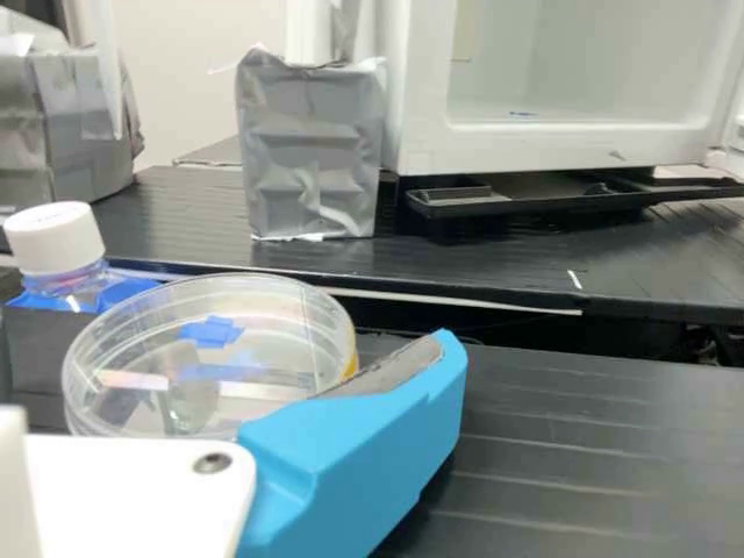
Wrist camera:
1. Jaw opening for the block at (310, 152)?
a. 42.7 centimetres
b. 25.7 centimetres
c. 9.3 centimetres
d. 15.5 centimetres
c. 9.3 centimetres
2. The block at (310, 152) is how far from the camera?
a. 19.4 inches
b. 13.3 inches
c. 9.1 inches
b. 13.3 inches
